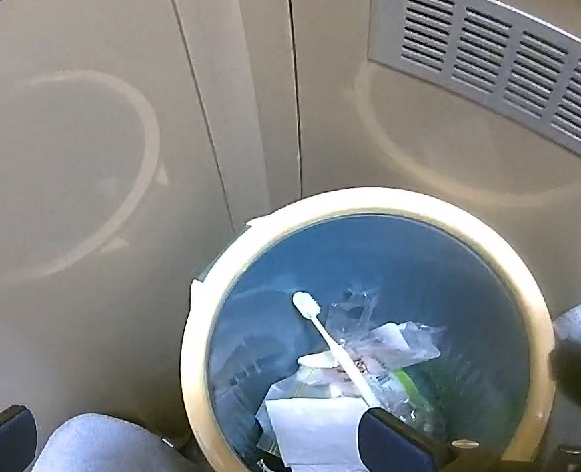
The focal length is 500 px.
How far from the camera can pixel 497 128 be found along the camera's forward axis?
0.345 metres

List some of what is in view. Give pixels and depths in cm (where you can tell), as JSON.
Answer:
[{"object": "grey vent grille", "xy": [525, 68], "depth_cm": 29.2}, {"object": "white toothbrush", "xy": [335, 345]}]

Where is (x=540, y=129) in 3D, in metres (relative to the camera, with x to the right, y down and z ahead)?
(0.183, -0.080, 0.322)

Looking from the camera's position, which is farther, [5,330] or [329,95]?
[329,95]

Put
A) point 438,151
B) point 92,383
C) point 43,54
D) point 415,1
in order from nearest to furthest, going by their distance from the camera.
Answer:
1. point 43,54
2. point 415,1
3. point 92,383
4. point 438,151

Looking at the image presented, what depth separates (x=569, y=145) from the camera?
1.036 ft

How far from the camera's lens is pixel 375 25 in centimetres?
33.3

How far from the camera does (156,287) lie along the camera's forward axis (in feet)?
1.290

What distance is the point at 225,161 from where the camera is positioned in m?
0.422

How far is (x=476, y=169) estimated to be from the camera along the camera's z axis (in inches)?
15.33

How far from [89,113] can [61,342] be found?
15.5cm

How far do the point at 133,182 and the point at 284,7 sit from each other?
180mm

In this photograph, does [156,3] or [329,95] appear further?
[329,95]

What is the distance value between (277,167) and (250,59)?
15.0 centimetres

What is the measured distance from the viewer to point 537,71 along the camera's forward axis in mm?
289

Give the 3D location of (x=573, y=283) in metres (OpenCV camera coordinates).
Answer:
(0.268, 0.035, 0.408)

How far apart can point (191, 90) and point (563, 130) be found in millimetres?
266

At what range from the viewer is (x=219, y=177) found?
0.423 m
